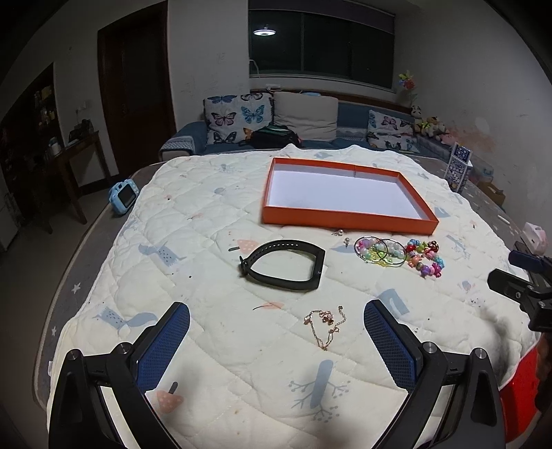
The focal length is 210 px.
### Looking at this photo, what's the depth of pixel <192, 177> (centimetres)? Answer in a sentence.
The z-distance from the camera to pixel <192, 177> is 44.6cm.

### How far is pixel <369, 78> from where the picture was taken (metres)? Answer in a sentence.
The z-distance from the camera to pixel <369, 78> is 2.123m.

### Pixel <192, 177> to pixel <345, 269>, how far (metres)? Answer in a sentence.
Taking depth into account, pixel <192, 177> and pixel <345, 269> are 0.385m apart.

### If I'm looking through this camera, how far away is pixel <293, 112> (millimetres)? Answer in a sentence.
From where the picture was taken, pixel <293, 112> is about 1675mm away.

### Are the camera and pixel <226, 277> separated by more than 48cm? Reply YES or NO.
NO

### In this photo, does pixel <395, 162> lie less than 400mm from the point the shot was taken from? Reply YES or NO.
NO

